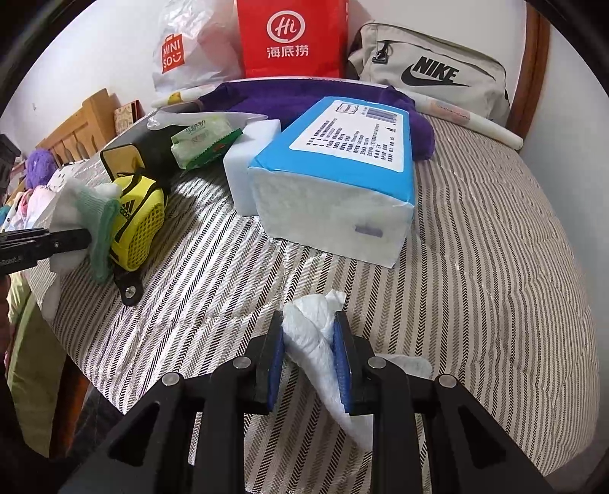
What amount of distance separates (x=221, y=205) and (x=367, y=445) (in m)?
0.198

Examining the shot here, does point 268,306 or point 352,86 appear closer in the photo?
point 268,306

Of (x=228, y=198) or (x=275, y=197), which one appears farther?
(x=228, y=198)

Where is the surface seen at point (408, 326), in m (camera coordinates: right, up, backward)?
(0.059, -0.041, -0.128)

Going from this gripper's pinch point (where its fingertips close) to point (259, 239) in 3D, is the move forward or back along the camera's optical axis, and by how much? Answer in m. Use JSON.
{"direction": "forward", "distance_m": 0.035}

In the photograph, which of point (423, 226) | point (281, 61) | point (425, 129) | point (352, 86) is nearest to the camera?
point (423, 226)

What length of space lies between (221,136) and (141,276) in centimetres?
13.1

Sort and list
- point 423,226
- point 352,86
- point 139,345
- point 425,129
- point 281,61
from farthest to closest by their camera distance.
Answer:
point 281,61
point 352,86
point 425,129
point 423,226
point 139,345

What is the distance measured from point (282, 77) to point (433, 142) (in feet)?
1.071

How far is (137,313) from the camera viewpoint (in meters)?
0.130

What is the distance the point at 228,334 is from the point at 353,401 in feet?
0.282

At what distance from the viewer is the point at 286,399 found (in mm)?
106

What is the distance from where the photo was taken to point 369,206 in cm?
11.0

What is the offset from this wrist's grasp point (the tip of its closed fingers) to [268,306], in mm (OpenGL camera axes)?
(-25, 8, -7)

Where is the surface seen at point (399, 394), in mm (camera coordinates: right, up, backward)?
(29, -44, -62)

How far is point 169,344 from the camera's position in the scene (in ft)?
0.392

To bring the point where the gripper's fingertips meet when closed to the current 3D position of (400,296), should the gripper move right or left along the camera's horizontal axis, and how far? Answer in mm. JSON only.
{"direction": "right", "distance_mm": 57}

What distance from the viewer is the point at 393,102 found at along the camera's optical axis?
0.908 feet

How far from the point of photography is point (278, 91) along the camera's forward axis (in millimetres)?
361

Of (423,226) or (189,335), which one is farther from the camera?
(423,226)

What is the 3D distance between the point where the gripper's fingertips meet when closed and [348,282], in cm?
3.5

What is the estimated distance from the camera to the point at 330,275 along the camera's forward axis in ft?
0.486

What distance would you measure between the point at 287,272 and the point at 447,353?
11.4 centimetres

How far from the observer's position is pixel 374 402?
65 millimetres

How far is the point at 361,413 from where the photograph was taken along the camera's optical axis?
0.216ft

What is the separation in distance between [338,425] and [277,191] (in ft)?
0.422

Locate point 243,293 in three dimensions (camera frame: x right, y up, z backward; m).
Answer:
(-0.041, -0.022, -0.141)
